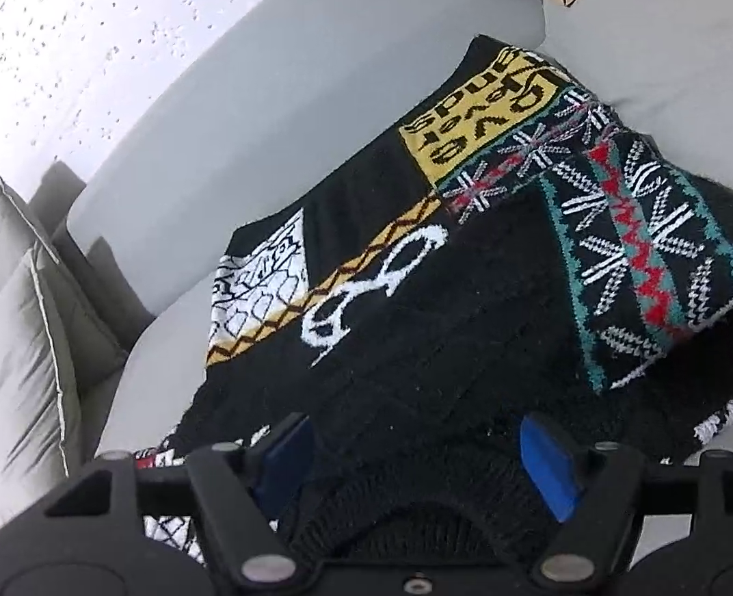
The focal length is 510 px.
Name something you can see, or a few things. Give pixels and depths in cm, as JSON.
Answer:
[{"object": "black patterned knit sweater", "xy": [478, 267], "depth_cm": 32.0}]

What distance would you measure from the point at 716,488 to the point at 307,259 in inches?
18.97

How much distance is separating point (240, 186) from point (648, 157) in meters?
0.566

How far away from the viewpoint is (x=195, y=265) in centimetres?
78.5

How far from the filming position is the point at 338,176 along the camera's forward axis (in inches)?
22.89

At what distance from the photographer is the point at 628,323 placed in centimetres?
20.9

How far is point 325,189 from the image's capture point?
585mm

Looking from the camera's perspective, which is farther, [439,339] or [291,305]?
[291,305]

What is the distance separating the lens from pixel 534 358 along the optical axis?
0.246 m

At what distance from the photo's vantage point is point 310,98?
620 millimetres

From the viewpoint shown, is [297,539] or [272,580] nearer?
[272,580]

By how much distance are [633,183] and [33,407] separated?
870 millimetres

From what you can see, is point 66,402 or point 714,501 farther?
point 66,402

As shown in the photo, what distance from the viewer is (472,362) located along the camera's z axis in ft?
0.910

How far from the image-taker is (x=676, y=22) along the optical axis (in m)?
0.286

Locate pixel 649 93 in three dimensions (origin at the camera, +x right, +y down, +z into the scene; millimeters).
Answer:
(200, -150, 308)

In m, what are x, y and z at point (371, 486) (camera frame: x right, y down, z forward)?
(0.001, 0.102, 0.264)

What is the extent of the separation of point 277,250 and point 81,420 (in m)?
0.552
